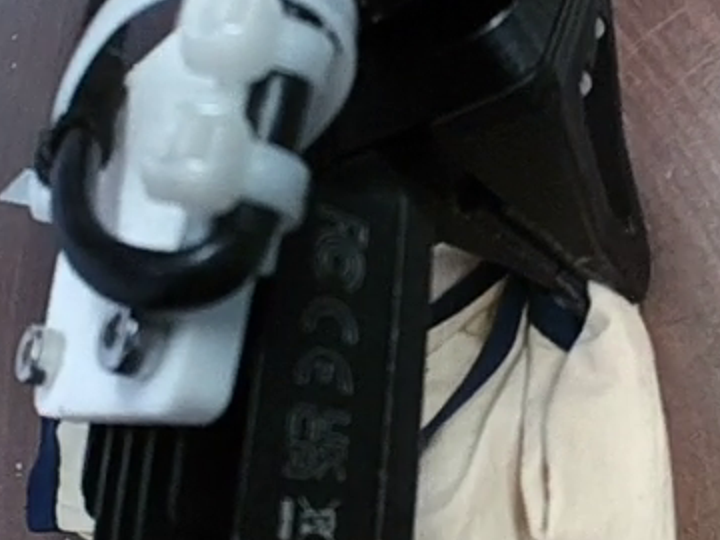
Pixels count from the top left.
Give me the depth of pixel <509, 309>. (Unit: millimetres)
Approximately 160 millimetres
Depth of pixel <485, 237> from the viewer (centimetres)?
Approximately 12.5 centimetres
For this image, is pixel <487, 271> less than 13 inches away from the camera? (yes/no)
Yes
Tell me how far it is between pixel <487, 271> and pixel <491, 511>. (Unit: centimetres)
Approximately 5.8 centimetres
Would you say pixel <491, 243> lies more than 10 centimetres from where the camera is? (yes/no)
Yes
